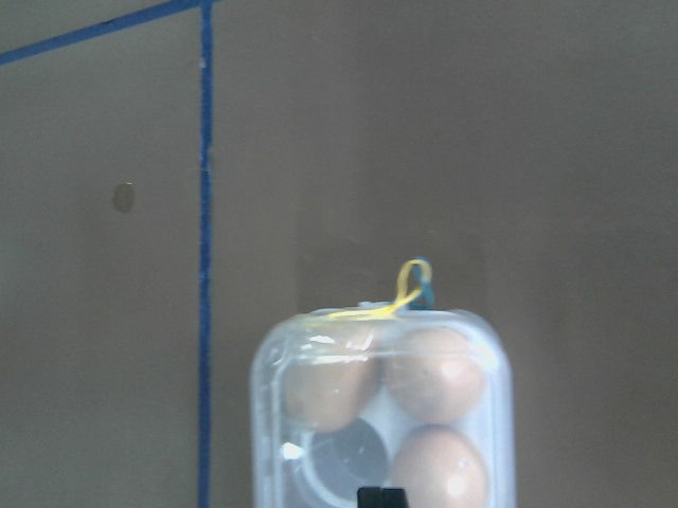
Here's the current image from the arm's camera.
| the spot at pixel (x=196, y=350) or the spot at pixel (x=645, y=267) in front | the spot at pixel (x=645, y=267) |
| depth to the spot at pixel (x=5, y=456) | 42.3cm |
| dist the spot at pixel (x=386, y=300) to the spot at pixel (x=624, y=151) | 13.6cm |
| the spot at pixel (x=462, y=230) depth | 25.5cm |
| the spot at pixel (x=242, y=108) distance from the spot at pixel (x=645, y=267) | 24.5cm |
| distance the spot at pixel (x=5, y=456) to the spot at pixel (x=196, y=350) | 24.1cm |
